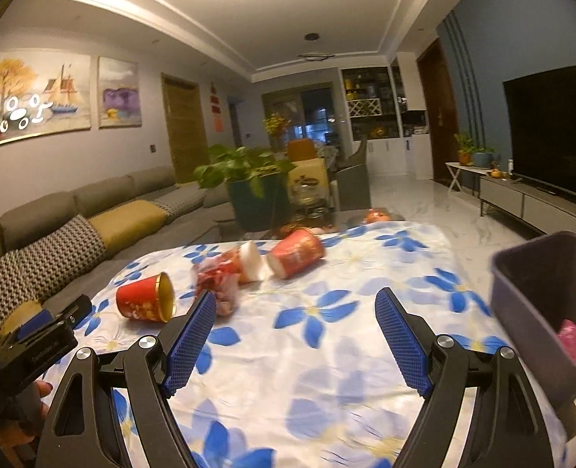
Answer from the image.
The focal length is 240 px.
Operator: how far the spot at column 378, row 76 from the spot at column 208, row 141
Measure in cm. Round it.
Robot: It comes to 356 cm.
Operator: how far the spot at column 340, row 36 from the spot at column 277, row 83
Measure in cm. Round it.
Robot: It comes to 186 cm.
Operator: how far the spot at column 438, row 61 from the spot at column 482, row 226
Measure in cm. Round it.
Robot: It comes to 273 cm.
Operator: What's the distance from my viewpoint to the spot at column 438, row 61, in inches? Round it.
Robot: Maybe 94 in.
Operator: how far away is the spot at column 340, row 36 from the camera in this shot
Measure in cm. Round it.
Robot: 289 cm, roughly.
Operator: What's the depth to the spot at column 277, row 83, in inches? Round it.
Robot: I'd say 174 in.
